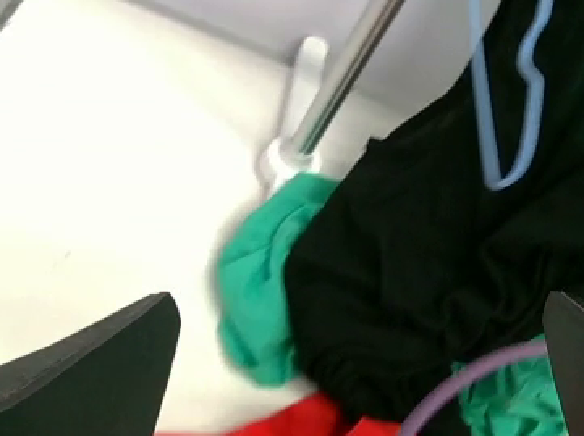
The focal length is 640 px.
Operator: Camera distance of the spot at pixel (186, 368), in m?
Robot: about 0.513 m
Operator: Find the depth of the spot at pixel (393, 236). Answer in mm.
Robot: about 528 mm
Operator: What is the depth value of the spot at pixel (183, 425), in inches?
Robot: about 19.3 in
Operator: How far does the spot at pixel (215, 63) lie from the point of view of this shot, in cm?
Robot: about 70.7 cm
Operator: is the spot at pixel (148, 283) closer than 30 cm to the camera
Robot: no
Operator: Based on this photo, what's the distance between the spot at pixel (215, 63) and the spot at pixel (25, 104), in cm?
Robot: about 20.0 cm
